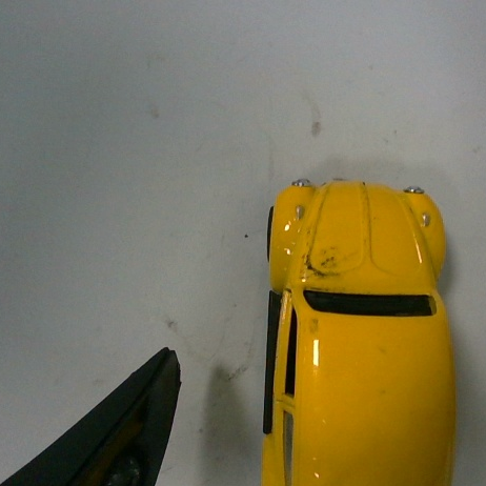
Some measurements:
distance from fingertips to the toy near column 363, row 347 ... 1.3 centimeters
